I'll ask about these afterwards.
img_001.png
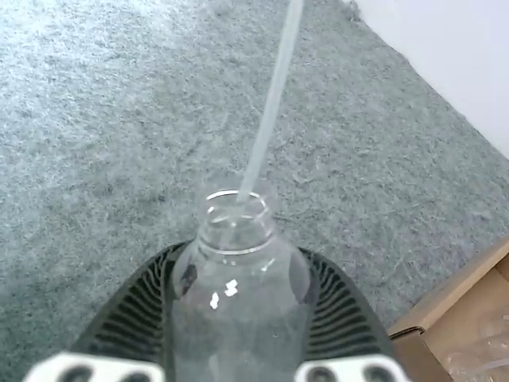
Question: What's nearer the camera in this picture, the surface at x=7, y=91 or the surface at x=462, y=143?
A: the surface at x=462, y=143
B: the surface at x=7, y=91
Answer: B

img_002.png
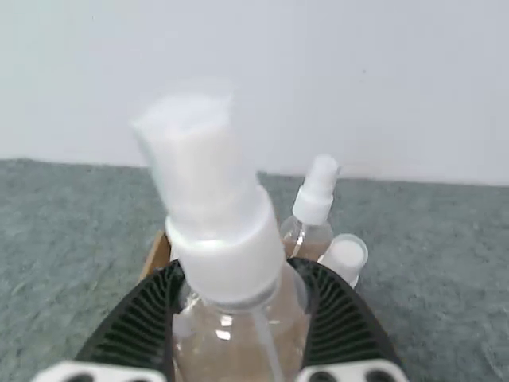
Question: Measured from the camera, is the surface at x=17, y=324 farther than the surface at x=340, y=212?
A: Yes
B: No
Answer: B

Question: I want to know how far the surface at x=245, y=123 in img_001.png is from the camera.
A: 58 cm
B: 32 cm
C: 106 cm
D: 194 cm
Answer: B

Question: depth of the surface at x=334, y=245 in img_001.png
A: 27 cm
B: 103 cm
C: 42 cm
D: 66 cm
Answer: A

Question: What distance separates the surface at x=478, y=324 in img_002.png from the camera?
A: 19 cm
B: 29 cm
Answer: B

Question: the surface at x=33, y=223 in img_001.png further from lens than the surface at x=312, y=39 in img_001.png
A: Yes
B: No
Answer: B

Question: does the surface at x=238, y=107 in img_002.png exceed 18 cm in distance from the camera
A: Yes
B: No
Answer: A

